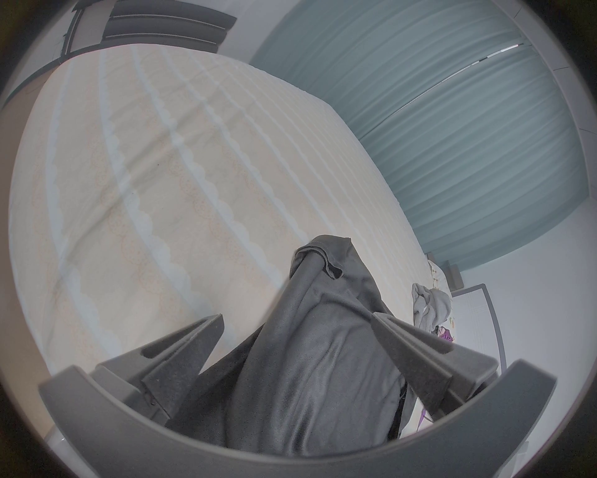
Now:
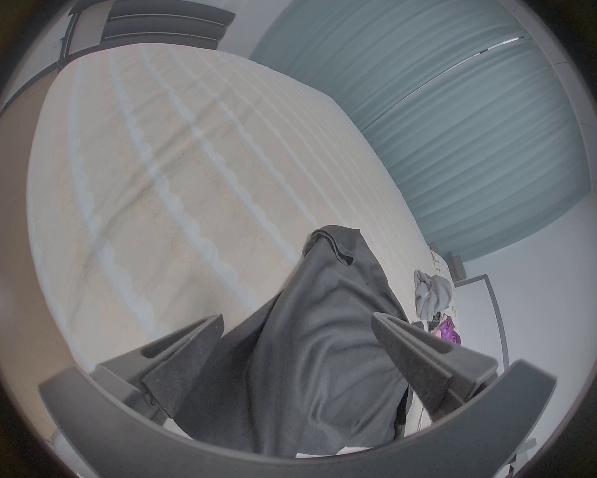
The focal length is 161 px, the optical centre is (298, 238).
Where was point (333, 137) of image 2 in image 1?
[330, 145]
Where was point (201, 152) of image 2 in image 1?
[178, 162]
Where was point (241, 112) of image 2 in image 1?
[229, 117]
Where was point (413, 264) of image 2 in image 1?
[411, 278]
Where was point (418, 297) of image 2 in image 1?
[416, 312]
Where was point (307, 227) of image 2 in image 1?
[296, 244]
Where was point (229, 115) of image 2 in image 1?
[215, 121]
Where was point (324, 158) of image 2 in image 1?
[320, 167]
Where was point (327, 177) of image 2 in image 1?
[322, 188]
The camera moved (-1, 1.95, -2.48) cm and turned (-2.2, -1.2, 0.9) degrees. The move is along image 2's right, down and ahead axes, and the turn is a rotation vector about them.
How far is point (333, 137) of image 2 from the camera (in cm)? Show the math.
In image 1: (330, 145)
Lens distortion: too large to triangulate
Depth ≈ 48.6 cm
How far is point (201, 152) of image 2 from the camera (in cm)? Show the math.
In image 1: (178, 162)
Lens distortion: too large to triangulate
Depth ≈ 16.6 cm
